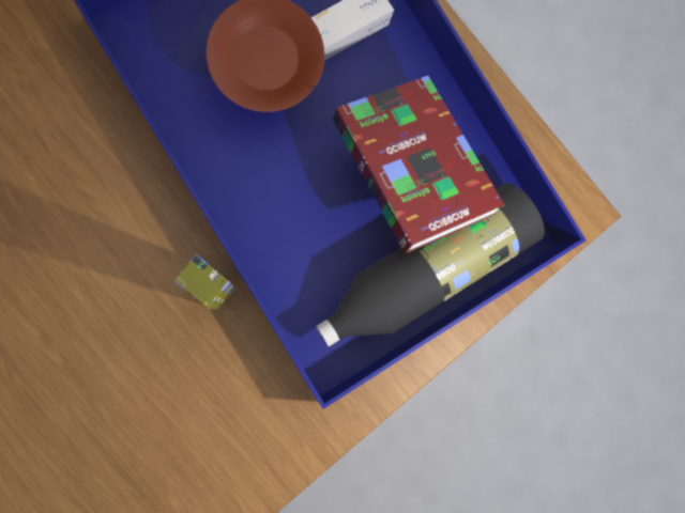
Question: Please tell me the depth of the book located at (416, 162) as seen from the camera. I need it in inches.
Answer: 32.3 in

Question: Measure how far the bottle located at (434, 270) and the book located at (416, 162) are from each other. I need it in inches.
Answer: 5.3 in

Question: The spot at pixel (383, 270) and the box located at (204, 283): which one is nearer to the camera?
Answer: the box located at (204, 283)

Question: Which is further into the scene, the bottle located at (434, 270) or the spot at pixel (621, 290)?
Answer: the spot at pixel (621, 290)

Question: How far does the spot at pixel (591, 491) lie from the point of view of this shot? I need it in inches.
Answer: 67.5 in

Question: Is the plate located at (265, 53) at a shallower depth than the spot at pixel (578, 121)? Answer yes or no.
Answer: yes

